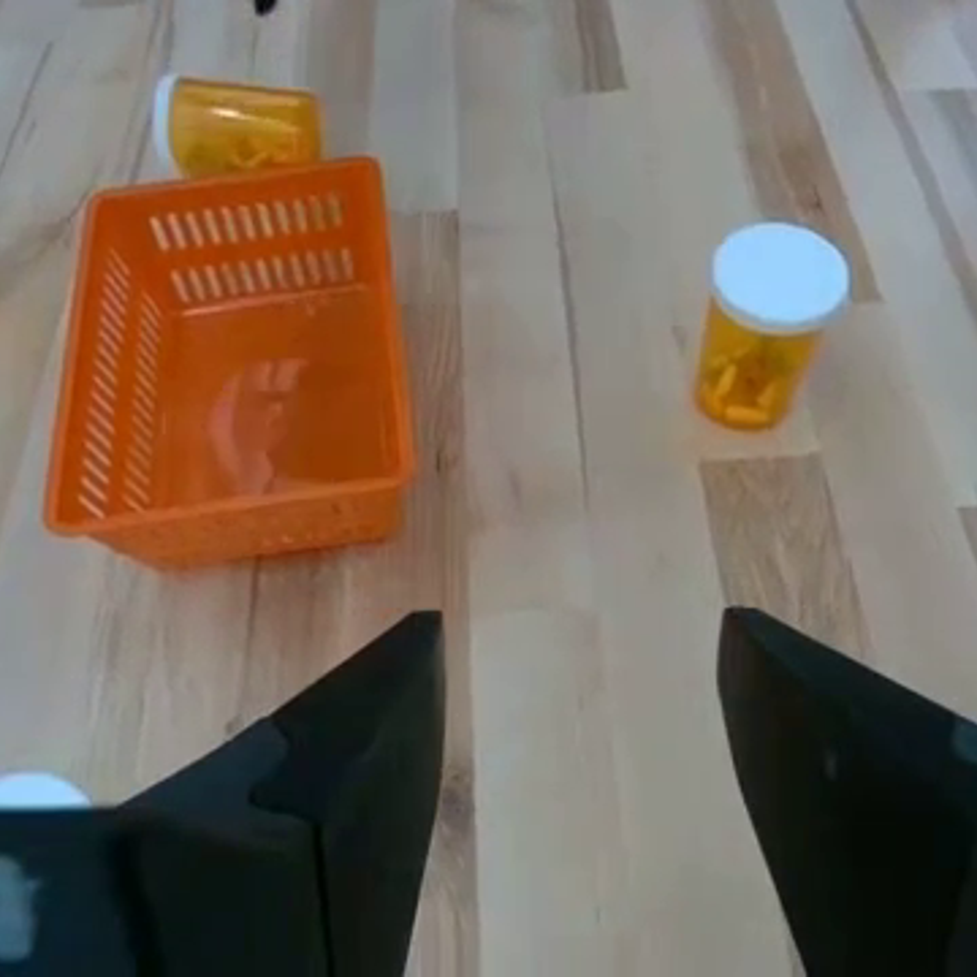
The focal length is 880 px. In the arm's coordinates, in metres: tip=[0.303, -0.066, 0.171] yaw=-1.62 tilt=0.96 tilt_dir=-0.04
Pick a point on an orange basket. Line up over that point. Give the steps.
Orange basket: pixel (221, 367)
Where the gripper would land: (553, 910)
Offset right in the image ≈ -0.132 m
Offset up in the image ≈ 0.202 m
Image right, in the arm's axes = (cos(yaw), sin(yaw)) = (cos(-1.62), sin(-1.62)) = (-0.049, -0.999)
Image up, in the arm's axes = (-sin(yaw), cos(yaw)) = (0.999, -0.049)
Move = offset right · image right + offset up · image up = -0.132 · (-0.049, -0.999) + 0.202 · (0.999, -0.049) = (0.208, 0.122) m
New position = tip + move = (0.303, -0.066) + (0.208, 0.122) = (0.511, 0.056) m
Length of the move = √(0.208² + 0.122²) = 0.241 m
Lined up before moving (within 0.02 m)? 0.241 ≥ 0.02, so no
